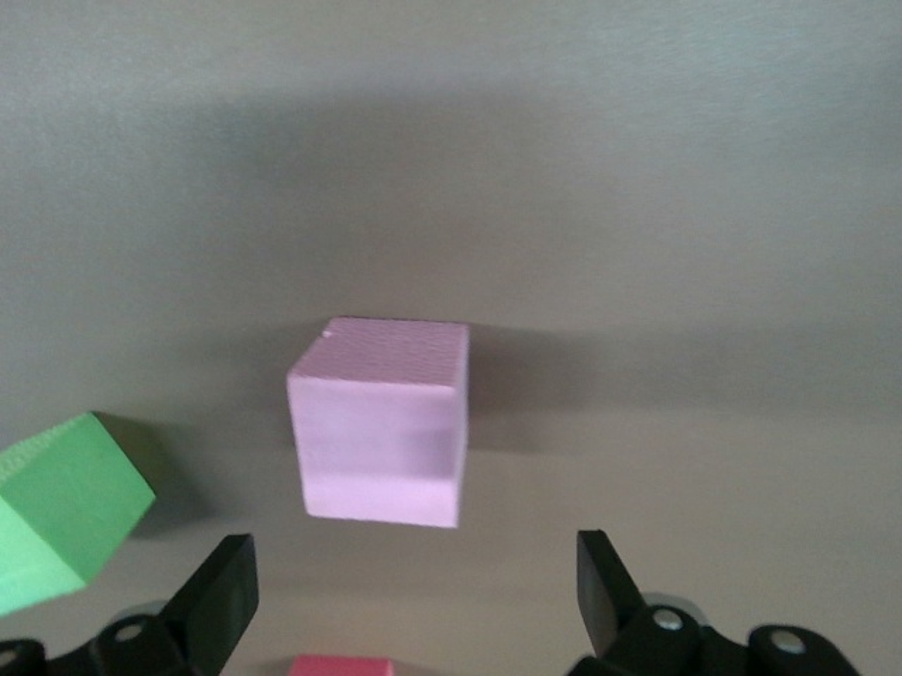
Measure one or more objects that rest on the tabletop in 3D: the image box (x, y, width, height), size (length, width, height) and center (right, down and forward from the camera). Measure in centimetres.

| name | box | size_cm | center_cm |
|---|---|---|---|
| pink foam cube | [288, 317, 181, 210] | [6.2, 6.1, 6.1] | [-2.3, 3.0, 22.6] |

